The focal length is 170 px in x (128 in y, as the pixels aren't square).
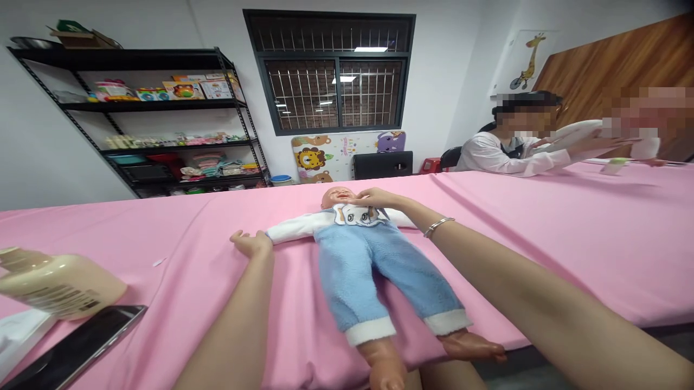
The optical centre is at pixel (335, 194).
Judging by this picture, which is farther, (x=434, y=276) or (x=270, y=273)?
(x=270, y=273)

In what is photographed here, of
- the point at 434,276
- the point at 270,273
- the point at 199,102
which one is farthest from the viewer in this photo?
the point at 199,102

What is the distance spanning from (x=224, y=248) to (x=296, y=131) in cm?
232.0

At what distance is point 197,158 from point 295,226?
2.532 m

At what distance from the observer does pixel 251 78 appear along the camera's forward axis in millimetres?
1868

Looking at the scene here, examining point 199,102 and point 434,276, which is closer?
point 434,276

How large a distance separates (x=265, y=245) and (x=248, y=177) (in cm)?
214.5

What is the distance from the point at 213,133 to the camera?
206.2 centimetres

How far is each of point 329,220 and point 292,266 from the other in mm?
147

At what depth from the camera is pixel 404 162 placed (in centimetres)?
248.5

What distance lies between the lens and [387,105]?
236.0cm

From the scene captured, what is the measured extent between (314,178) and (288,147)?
0.630m

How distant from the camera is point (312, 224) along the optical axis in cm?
41.5

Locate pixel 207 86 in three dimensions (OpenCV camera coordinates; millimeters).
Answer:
(-1162, -1304, 1574)

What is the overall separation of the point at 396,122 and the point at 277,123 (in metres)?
1.564

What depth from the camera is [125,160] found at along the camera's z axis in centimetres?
190.0

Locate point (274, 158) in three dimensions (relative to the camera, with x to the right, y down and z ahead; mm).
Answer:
(-802, -623, 2266)

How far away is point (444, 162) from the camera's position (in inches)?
50.37

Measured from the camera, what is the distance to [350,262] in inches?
10.88

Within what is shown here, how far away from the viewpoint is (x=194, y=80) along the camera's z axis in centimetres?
159.2

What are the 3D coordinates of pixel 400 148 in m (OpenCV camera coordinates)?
(0.950, -0.900, 2.543)

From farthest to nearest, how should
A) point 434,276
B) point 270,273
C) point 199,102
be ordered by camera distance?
point 199,102 → point 270,273 → point 434,276
